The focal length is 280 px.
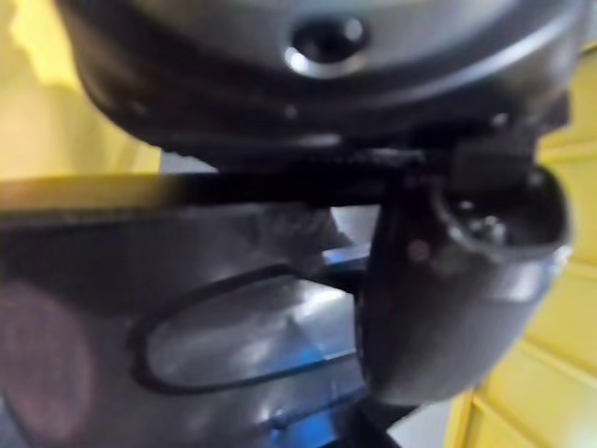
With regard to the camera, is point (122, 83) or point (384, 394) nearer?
point (122, 83)

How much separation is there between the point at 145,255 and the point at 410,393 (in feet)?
0.230

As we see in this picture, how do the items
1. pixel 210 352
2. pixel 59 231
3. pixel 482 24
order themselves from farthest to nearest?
pixel 210 352 → pixel 59 231 → pixel 482 24

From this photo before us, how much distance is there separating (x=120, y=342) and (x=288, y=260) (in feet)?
0.160

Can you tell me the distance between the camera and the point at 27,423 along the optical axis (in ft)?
0.233

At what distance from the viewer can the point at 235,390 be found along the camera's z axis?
0.091 metres

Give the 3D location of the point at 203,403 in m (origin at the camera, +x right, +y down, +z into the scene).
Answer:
(-0.034, 0.052, 0.090)

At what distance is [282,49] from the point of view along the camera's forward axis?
0.038 metres

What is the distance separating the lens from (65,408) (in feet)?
0.241

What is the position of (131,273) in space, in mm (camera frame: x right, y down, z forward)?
(-44, 8, 69)

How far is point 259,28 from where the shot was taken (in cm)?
3.6

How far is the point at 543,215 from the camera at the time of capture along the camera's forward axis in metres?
0.040

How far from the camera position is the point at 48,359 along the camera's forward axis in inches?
2.58

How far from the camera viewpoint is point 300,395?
10.0cm

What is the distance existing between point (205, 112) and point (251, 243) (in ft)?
0.115

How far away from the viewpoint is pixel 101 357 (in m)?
0.072

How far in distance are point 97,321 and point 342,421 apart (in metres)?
0.096

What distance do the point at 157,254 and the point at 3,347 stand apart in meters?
0.038

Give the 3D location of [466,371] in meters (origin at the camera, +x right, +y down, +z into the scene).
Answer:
(0.031, 0.026, 0.055)

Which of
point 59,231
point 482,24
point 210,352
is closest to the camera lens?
point 482,24

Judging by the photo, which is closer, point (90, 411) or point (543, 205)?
point (543, 205)

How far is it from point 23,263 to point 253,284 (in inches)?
2.13

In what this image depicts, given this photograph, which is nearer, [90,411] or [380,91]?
[380,91]
